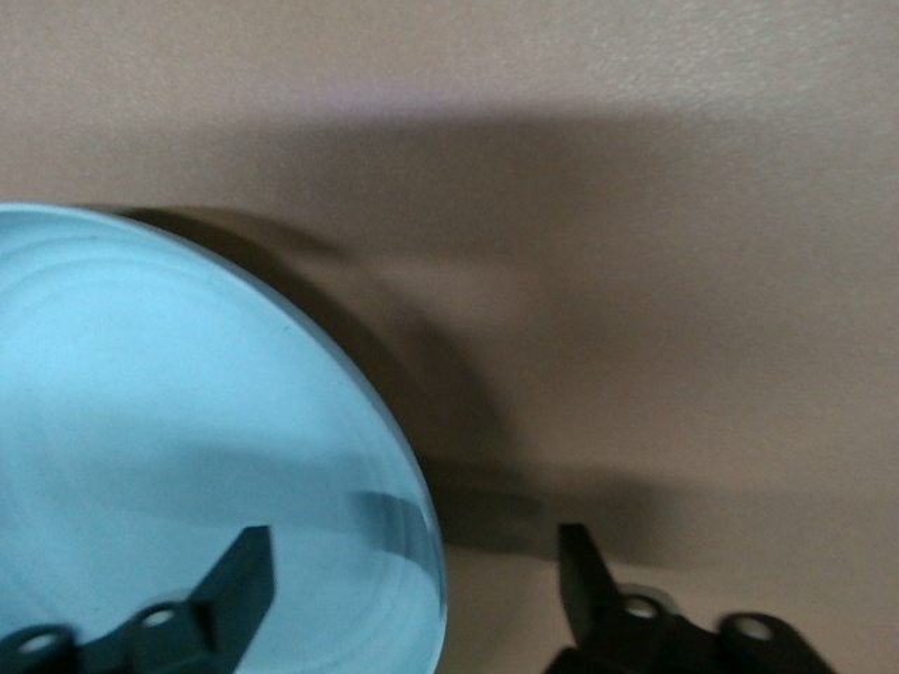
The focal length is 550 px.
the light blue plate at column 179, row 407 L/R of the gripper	left
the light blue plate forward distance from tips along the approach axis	1.1 centimeters
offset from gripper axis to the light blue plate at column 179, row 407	7.5 centimeters left and 3.7 centimeters up
